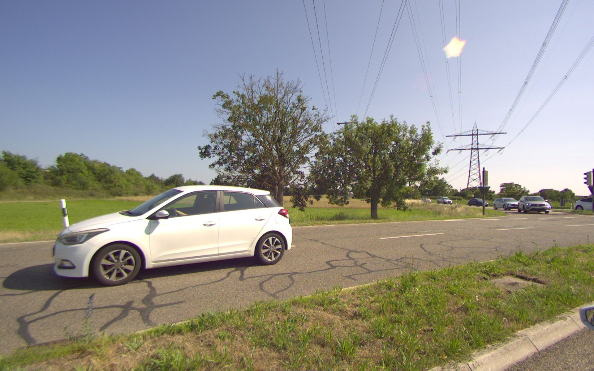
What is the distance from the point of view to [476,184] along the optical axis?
23879 mm

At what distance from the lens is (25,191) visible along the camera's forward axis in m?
49.4

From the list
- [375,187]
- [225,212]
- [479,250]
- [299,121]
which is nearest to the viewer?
[225,212]

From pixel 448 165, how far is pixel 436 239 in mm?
10362

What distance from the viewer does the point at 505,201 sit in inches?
1413

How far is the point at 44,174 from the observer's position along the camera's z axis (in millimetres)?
64036

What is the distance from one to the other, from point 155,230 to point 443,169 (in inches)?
666

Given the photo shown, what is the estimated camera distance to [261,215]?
578cm

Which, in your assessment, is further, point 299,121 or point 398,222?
point 299,121

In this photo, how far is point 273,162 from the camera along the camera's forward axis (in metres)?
14.9

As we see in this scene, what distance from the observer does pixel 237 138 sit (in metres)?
15.2

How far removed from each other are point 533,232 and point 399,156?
23.1ft

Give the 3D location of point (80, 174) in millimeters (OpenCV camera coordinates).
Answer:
(-47624, -2778, 66313)

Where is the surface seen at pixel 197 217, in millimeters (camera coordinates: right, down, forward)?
(-1732, 481, 5174)

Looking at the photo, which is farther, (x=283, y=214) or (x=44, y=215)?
(x=44, y=215)

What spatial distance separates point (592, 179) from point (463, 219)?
2121 cm

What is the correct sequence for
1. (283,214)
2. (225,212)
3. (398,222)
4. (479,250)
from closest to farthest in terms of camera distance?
(225,212) < (283,214) < (479,250) < (398,222)

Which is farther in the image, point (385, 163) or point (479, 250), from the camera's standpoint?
point (385, 163)

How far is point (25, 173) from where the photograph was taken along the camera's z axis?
5502cm

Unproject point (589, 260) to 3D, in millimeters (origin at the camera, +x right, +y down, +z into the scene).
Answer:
(5381, 1290, 5649)

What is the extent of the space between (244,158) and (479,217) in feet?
43.8

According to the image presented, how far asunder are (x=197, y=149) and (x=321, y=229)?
319 inches

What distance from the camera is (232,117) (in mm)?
14373
